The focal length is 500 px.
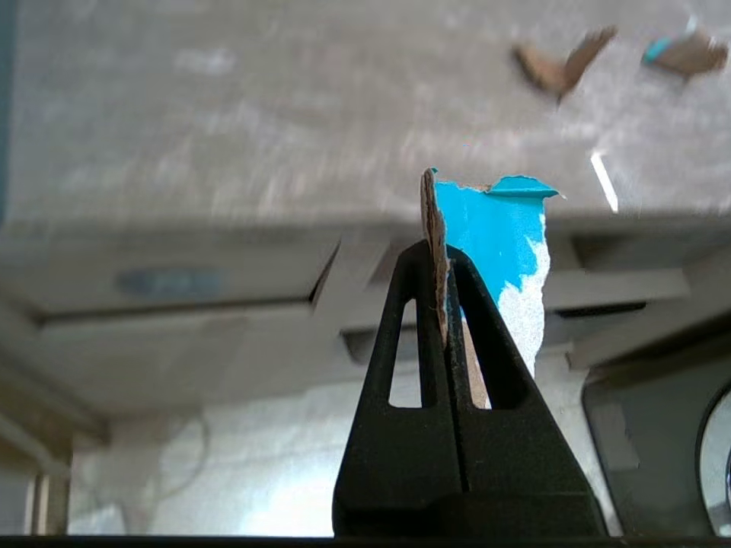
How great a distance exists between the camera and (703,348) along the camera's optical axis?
0.97 m

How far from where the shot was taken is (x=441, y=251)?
0.381 feet

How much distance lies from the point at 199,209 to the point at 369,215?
0.12 m

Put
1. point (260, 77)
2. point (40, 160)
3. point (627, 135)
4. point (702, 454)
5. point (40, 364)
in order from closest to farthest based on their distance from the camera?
point (40, 160)
point (260, 77)
point (627, 135)
point (40, 364)
point (702, 454)

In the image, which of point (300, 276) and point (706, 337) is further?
point (706, 337)

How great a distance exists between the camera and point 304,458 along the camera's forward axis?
110.8 cm

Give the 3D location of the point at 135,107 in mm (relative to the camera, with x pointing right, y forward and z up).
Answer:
(-161, 355, 117)

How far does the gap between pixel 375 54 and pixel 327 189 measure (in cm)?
15.6

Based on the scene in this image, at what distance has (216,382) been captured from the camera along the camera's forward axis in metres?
0.90

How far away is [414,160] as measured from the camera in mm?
396

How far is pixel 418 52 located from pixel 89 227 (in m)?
0.31

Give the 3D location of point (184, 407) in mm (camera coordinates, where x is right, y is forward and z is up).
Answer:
(-375, 1043, -278)

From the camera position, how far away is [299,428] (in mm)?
1132

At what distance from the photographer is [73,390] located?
78.7 cm

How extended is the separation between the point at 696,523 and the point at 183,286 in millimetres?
1094

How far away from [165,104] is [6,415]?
1.626ft

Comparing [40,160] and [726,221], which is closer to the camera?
[40,160]

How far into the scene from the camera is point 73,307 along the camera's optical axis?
535mm

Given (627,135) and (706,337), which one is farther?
(706,337)

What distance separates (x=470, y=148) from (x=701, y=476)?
94.4cm

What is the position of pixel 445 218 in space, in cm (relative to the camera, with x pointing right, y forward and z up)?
(2.0, 12.4, 1.4)

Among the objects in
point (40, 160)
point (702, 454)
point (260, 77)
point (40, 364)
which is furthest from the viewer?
point (702, 454)

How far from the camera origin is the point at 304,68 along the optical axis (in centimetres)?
41.1
